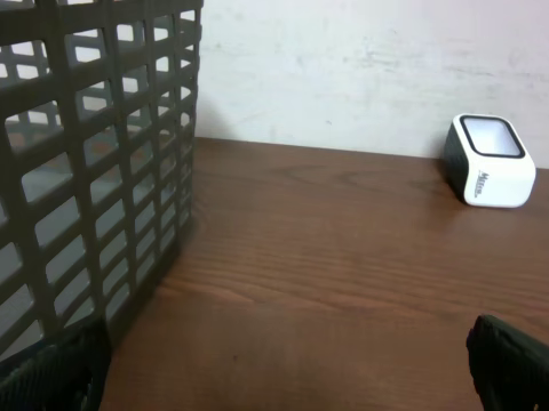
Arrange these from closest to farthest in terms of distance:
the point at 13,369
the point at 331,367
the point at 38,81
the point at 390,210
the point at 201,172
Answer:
the point at 13,369, the point at 38,81, the point at 331,367, the point at 390,210, the point at 201,172

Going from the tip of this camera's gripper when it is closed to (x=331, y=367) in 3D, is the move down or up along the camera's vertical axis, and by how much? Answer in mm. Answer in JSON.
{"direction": "down", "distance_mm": 87}

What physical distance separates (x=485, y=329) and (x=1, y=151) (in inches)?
6.35

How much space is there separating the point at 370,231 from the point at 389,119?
240 millimetres

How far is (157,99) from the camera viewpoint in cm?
24.0

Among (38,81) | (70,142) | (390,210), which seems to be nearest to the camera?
(38,81)

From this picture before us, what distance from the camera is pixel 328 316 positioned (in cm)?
31.7

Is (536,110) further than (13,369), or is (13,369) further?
(536,110)

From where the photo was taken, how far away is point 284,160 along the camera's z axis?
22.60 inches

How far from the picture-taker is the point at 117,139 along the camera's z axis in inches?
8.07

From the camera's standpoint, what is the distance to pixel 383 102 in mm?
567

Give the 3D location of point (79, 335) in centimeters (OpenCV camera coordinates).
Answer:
(-4.4, 2.9, 8.4)

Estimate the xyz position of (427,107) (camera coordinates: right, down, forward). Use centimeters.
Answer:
(23.6, -15.1, 56.4)

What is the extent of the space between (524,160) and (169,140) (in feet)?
1.425

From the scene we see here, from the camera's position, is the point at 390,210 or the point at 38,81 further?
the point at 390,210

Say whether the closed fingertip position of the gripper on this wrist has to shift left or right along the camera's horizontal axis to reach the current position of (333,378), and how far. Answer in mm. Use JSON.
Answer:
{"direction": "right", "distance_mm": 41}

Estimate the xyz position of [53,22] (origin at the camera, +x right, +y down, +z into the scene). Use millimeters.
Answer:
(-83, -69, 141)

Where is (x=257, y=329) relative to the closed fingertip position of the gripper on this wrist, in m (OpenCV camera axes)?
(-0.016, 0.067, 0.208)

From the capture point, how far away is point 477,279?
36.2 centimetres

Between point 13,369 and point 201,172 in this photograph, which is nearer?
point 13,369

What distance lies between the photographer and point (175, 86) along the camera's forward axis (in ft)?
0.851

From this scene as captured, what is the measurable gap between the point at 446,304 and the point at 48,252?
1.030ft

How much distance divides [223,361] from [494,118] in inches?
19.09

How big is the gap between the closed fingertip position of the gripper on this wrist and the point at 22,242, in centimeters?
12.0

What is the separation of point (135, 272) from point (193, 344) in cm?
7.3

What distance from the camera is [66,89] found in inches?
6.16

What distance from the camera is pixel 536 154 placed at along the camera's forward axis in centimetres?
58.4
